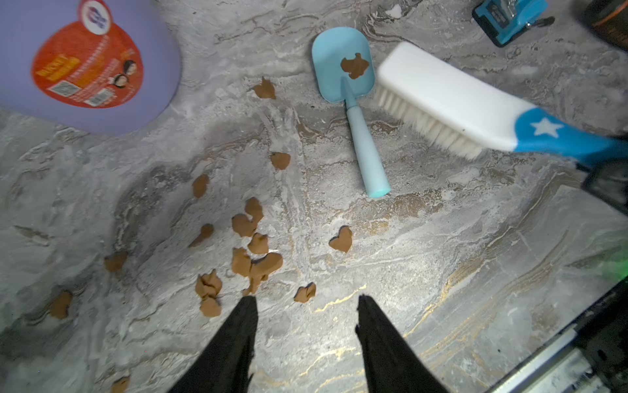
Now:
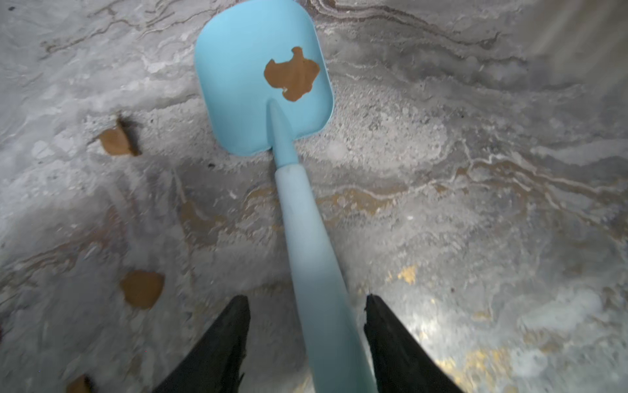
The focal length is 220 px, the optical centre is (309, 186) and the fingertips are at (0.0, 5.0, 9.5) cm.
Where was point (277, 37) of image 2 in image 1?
[349, 47]
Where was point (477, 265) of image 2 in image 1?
[432, 157]
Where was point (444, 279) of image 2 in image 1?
[417, 162]
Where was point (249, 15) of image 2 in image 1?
[336, 35]
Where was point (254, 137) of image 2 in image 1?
[335, 94]
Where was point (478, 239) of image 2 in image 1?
[433, 147]
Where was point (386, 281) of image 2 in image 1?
[392, 162]
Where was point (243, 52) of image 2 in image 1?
[331, 52]
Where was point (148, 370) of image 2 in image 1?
[284, 195]
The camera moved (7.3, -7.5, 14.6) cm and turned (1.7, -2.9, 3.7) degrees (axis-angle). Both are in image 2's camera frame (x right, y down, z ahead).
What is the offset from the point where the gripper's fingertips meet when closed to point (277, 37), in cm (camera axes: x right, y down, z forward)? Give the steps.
Match in image 1: (349, 47)
Lens distortion: small
Corrected for the turn = (349, 47) rotated by (-1.7, 2.9, -3.7) degrees = (351, 52)
Shift in x = 351 - 277 = 74 px
Pixels from centre = 351 - 309 = 42 px
Depth = (focal length * move right - pixels from centre * move ahead) / shift = (220 * 7.3 - 42 * 14.6) / 74 = (1606 - 613.2) / 74 = 992.8 / 74 = 13.4 cm
Right of the camera ~ -1.9 cm
Down from the camera ~ -8.5 cm
From the fingertips = (right, down, depth) - fingertips = (-1.9, -8.5, 13.4) - (0.0, 5.0, 9.5) = (-1.9, -13.5, 3.9) cm
Between the fingers? no
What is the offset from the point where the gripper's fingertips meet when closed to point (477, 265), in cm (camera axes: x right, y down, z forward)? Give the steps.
Match in image 1: (432, 157)
Lens distortion: small, but non-square pixels can throw off triangulation
Depth by eye ~ 11.6 cm
Right of the camera ~ 8.9 cm
Down from the camera ~ 3.9 cm
From the fingertips = (right, down, depth) - fingertips = (8.9, 3.9, 11.6) - (0.0, 5.0, 9.5) = (8.9, -1.1, 2.1) cm
Between the fingers? no
